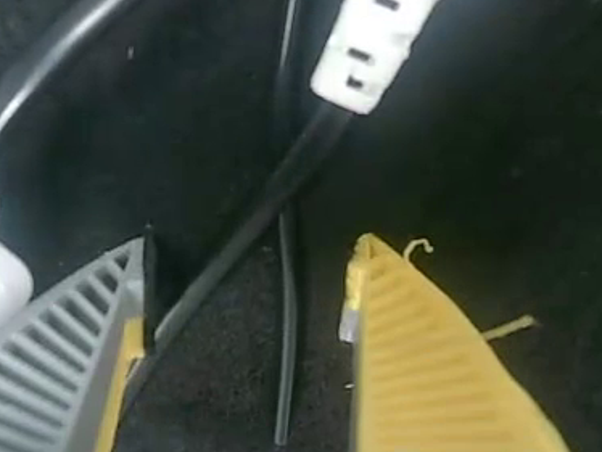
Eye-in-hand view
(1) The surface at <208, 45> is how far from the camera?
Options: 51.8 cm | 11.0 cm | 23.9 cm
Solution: 11.0 cm
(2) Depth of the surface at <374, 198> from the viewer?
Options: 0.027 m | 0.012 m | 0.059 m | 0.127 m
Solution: 0.127 m
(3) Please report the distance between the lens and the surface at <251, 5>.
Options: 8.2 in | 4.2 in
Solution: 4.2 in
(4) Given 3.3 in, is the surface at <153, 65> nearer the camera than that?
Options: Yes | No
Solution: No
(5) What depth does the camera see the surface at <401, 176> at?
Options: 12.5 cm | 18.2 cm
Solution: 12.5 cm
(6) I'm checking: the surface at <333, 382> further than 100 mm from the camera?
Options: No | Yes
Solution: Yes
